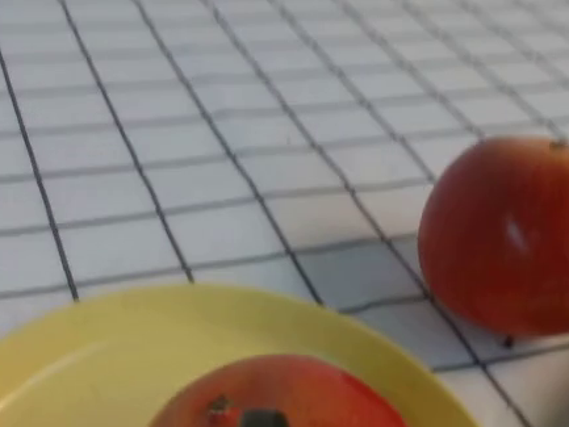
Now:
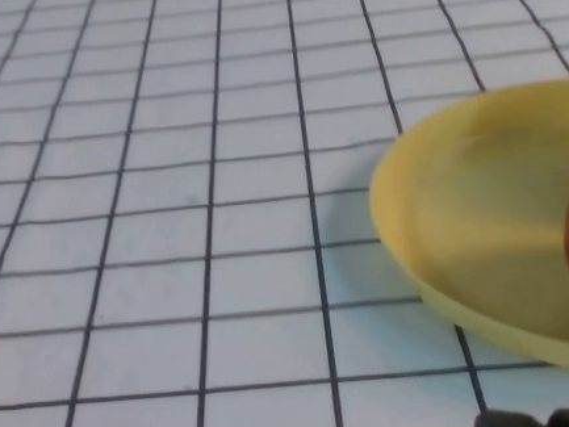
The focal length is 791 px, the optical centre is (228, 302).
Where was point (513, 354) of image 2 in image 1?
out of view
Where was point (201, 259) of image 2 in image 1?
out of view
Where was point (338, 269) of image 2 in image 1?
out of view
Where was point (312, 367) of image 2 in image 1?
out of view
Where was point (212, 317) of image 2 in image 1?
out of view
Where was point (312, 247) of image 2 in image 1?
out of view
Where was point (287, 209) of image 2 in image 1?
out of view
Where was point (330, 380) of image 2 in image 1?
out of view
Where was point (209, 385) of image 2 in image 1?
out of view
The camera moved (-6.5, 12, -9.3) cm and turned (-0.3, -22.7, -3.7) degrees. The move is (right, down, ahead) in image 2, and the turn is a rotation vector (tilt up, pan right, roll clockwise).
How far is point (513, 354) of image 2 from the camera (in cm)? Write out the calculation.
Match in image 1: out of view, so can't triangulate
Depth by eye ~ 28.7 cm
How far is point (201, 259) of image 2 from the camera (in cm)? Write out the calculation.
Match in image 1: out of view, so can't triangulate
Depth by eye ~ 35.8 cm
